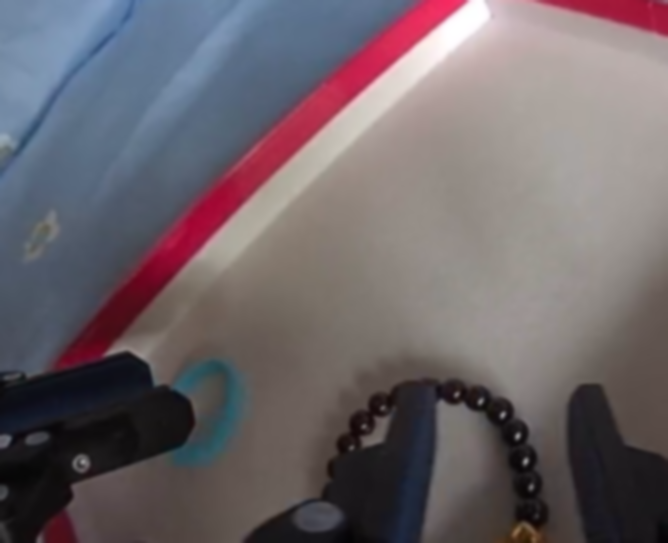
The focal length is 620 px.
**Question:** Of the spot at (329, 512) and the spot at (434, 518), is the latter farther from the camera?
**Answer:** yes

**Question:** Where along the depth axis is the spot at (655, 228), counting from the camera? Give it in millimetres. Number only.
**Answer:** 165

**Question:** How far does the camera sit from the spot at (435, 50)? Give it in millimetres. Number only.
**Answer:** 260

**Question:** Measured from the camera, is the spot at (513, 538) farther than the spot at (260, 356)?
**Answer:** no

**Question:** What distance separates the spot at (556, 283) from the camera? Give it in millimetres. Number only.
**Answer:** 174

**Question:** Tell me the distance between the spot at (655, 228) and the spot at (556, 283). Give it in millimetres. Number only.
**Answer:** 35

